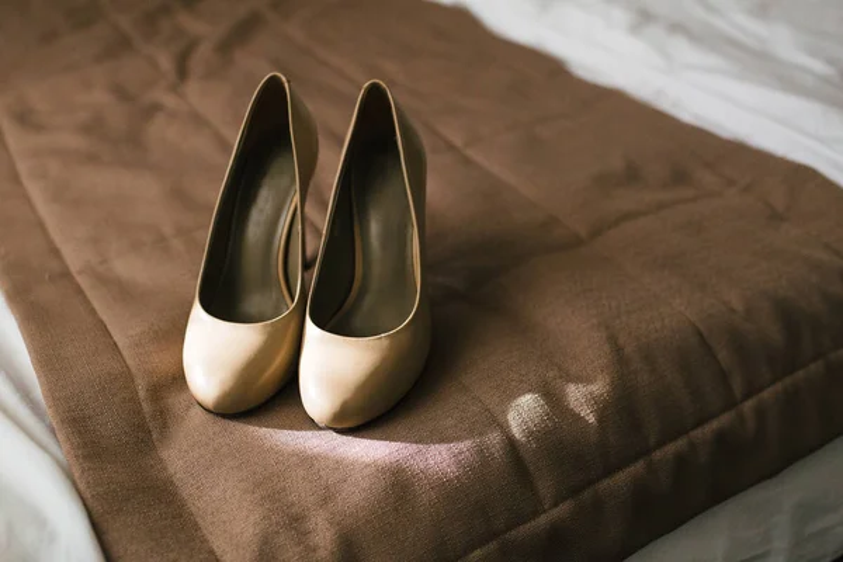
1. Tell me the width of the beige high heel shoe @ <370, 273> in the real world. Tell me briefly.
Around 2.6 inches, I'd say.
